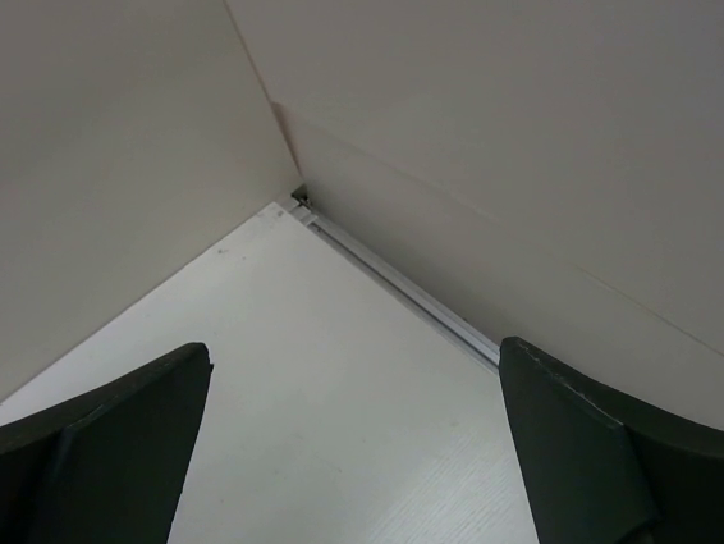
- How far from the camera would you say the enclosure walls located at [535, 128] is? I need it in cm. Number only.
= 33.6
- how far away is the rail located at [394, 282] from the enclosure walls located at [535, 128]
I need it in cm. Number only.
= 32.5
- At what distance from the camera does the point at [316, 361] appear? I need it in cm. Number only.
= 57.8
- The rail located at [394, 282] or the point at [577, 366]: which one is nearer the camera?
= point at [577, 366]
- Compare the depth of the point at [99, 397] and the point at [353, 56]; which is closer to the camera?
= point at [99, 397]
